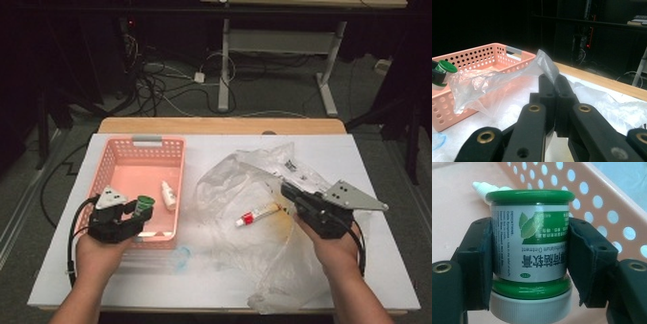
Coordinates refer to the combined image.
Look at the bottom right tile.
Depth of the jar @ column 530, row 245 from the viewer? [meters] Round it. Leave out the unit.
0.09
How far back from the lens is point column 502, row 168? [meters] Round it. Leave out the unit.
0.25
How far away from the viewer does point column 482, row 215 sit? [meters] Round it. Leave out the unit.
0.21
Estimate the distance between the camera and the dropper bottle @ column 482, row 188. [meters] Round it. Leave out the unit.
0.20
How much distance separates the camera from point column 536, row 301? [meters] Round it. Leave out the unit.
0.09
